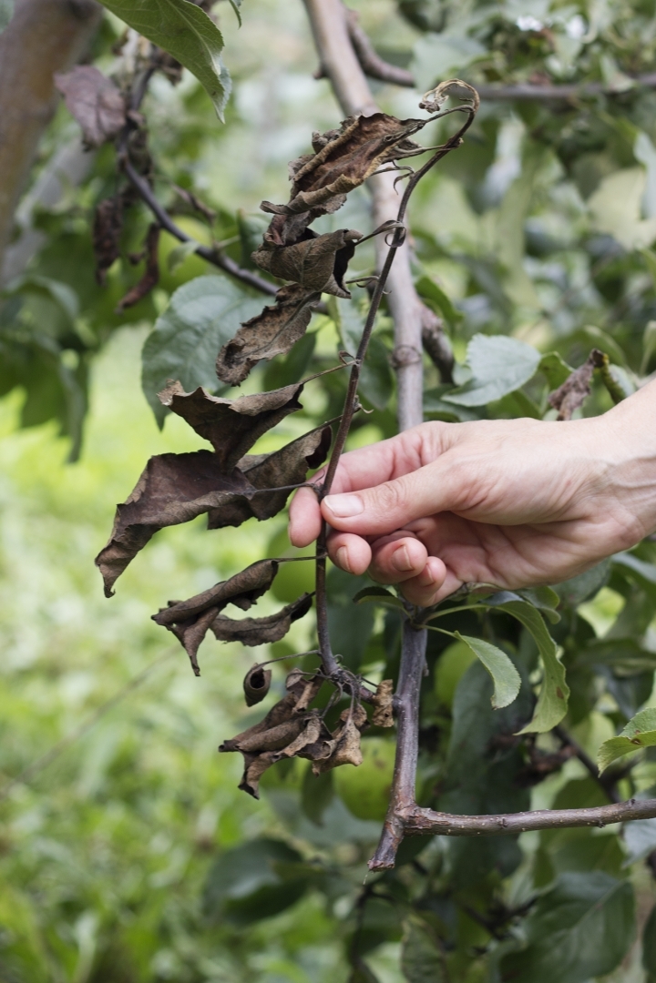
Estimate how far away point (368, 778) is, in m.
1.120
